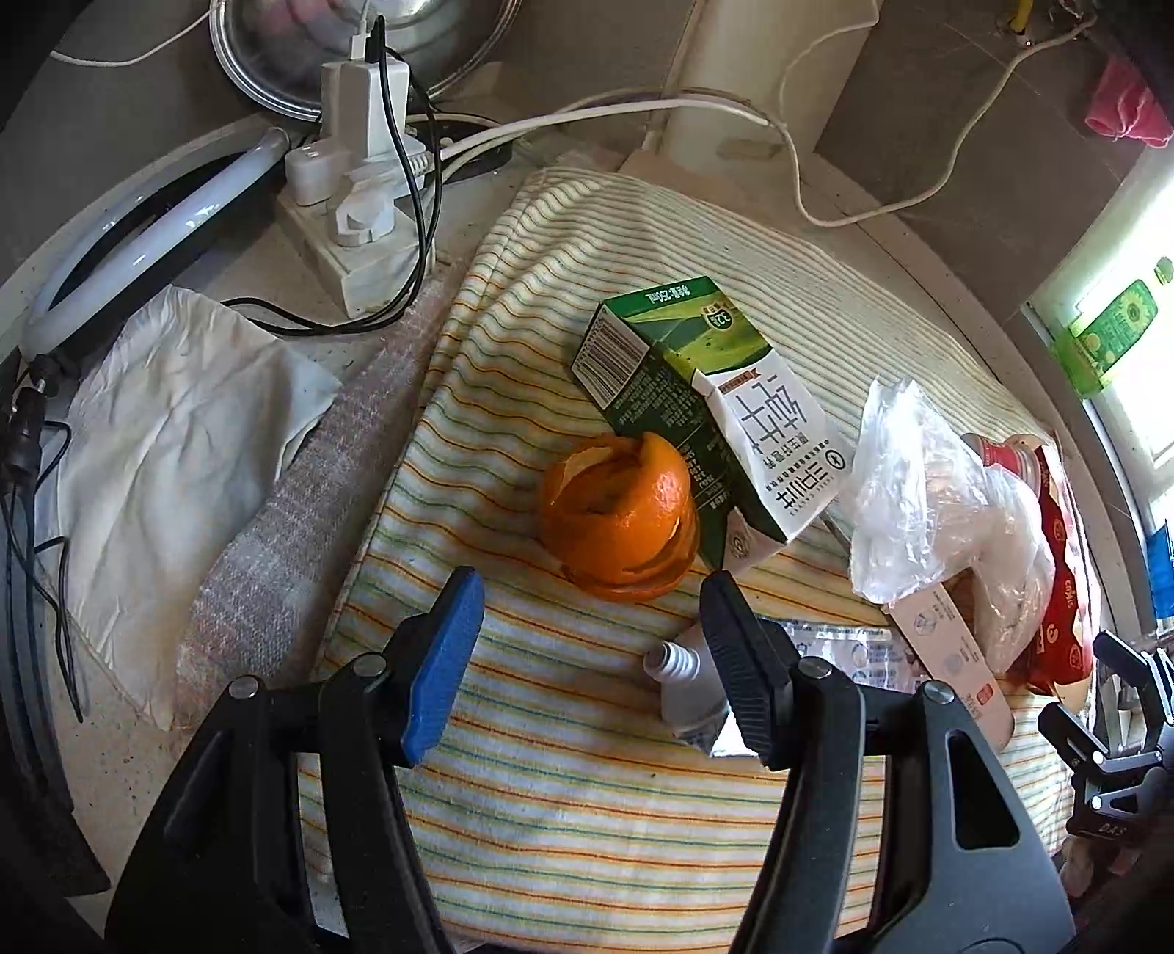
Q: Tell me the distance between the camera and the striped cloth.
A: Estimated at 12.2 centimetres.
Q: Do you know how wide the orange peel is?
A: I'd say 5.1 centimetres.
Q: how far between the milk carton located at (704, 419) and the orange peel located at (619, 516)
A: 5.0 centimetres or so.
